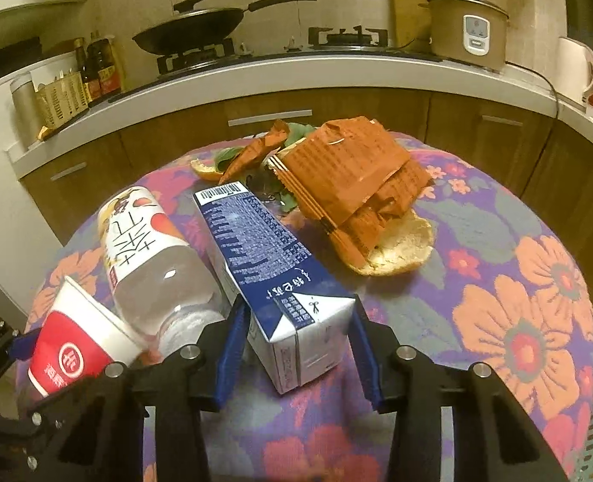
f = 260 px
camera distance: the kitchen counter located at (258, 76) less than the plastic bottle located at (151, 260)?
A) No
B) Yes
A)
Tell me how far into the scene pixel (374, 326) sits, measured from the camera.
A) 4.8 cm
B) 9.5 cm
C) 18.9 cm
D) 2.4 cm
B)
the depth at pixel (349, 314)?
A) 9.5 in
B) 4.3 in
B)
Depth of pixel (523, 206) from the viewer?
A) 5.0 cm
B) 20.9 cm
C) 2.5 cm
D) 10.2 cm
B)
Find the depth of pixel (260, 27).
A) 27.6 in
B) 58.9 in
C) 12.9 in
A)
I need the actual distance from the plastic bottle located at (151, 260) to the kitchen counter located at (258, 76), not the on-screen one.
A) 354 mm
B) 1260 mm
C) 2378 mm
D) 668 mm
A)
